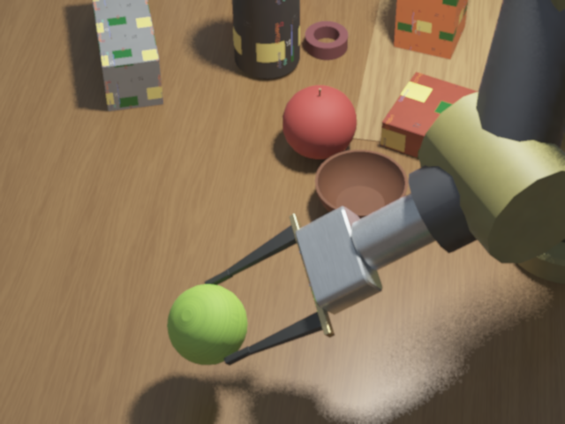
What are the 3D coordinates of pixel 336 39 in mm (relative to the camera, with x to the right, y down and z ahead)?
(67, -213, 1609)

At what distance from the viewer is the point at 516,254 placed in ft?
3.568

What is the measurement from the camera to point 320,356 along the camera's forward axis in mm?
1278

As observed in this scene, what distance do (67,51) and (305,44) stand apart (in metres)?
0.293

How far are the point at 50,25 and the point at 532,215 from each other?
0.799 meters

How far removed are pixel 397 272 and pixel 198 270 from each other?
0.679 ft

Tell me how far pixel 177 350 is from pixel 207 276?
175mm

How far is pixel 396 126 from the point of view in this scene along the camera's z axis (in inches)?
57.05

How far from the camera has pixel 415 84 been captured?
4.911ft

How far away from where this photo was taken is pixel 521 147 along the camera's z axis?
1.054m

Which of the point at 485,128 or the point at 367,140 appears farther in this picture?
the point at 367,140

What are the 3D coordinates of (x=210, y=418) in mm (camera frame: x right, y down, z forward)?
(-68, 194, 1229)

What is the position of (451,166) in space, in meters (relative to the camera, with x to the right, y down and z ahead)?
(0.140, -0.038, 1.079)

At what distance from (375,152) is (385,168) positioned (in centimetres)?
2.0

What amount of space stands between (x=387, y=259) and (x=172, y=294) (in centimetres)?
29.3

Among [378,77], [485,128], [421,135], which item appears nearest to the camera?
[485,128]

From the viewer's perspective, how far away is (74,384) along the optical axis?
125.8 centimetres

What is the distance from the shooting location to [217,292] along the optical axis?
1.182 m

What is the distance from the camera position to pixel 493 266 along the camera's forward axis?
135.7cm

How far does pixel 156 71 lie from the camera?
1.498m

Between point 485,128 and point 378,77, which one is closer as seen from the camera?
point 485,128

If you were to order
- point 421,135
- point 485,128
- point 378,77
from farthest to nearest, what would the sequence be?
point 378,77, point 421,135, point 485,128
